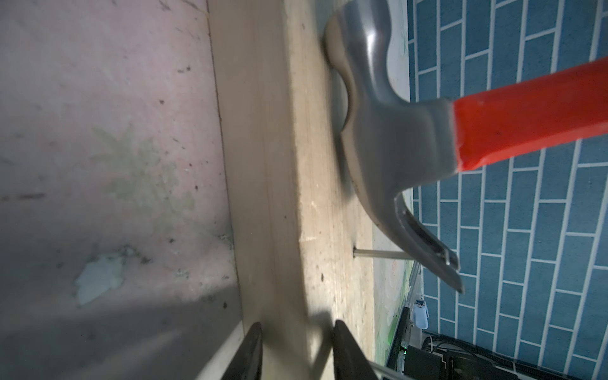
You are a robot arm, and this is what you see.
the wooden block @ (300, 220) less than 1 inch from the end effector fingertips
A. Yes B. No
B. No
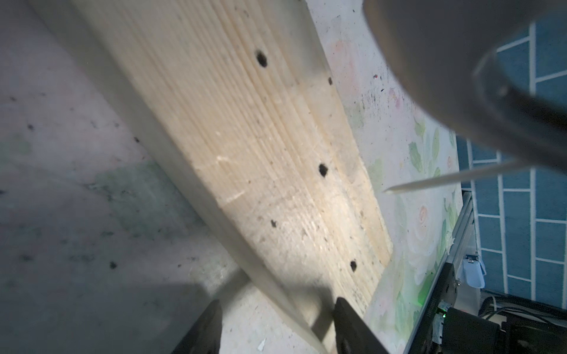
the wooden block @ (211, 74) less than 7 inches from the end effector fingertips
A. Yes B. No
A. Yes
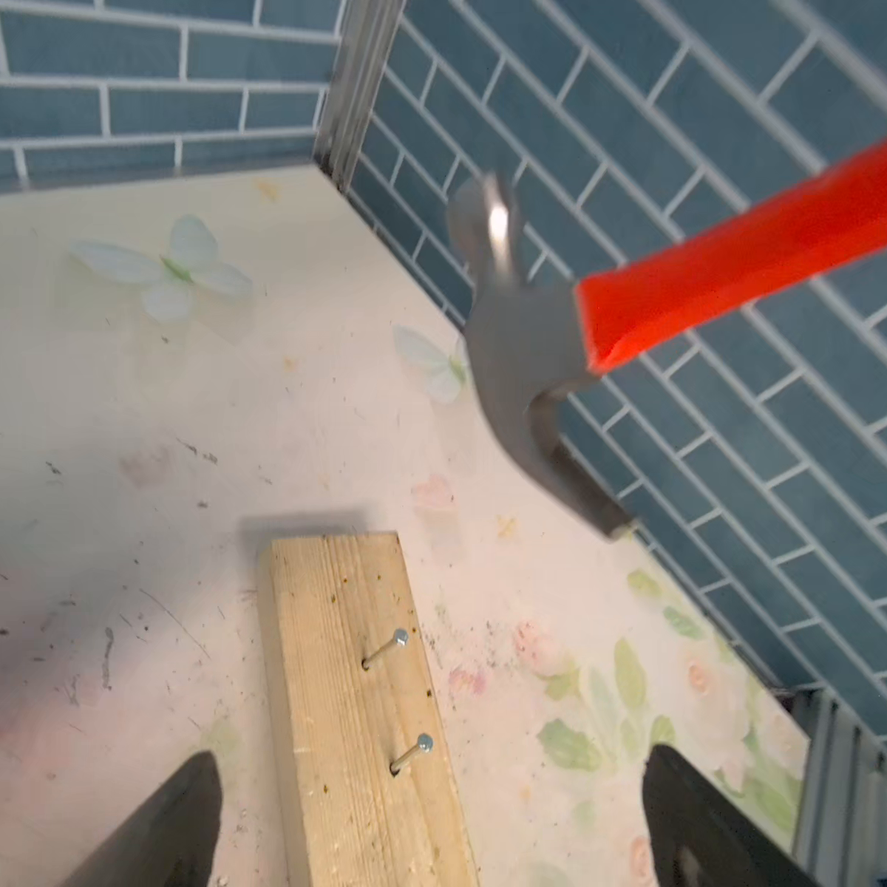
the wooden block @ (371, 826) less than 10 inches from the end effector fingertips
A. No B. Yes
B. Yes
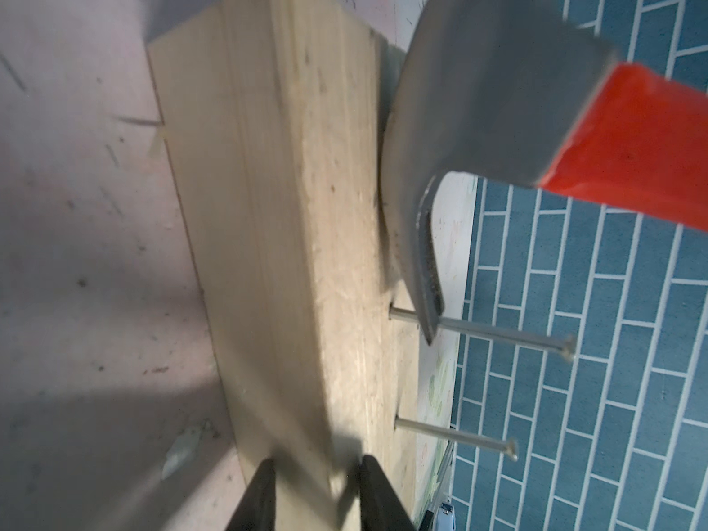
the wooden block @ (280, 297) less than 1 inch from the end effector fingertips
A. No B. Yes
A. No
